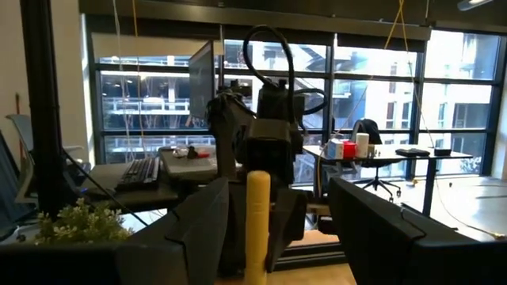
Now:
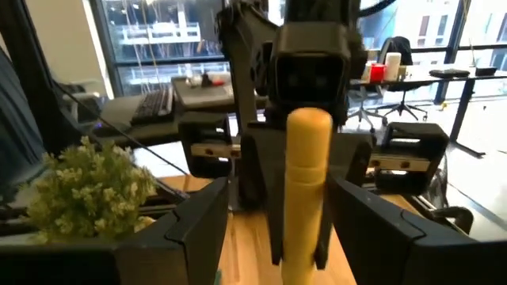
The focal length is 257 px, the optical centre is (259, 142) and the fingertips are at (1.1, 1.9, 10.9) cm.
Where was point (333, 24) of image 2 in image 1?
[282, 121]
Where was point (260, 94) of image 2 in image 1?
[238, 162]
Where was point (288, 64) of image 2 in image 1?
[254, 144]
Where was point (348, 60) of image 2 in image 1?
[289, 143]
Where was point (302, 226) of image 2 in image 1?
[256, 241]
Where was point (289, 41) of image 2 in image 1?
[255, 130]
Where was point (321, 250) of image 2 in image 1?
[269, 258]
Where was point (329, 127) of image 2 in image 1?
[270, 180]
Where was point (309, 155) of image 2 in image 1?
[258, 195]
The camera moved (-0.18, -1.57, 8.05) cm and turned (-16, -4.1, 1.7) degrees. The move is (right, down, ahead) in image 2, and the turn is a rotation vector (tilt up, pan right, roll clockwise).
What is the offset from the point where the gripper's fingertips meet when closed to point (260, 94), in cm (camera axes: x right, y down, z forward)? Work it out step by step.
Match in image 1: (238, 162)
Lens distortion: small
Corrected for the turn = (238, 162) rotated by (16, 4.1, -1.7) degrees = (256, 90)
Shift in x = 256 − 260 = -4 px, too small to triangulate
Depth by eye ≈ 31.7 cm
Right of the camera = (x − centre x) × depth / focal length = (260 − 259) × 31.7 / 257 = 0.1 cm
Down from the camera = (y − centre y) × depth / focal length = (94 − 142) × 31.7 / 257 = -5.9 cm
From the fingertips = (right, down, depth) − fingertips = (0.1, -5.9, 31.7) − (1.1, 1.9, 10.9) = (-1.0, -7.8, 20.8) cm
Between the fingers? no
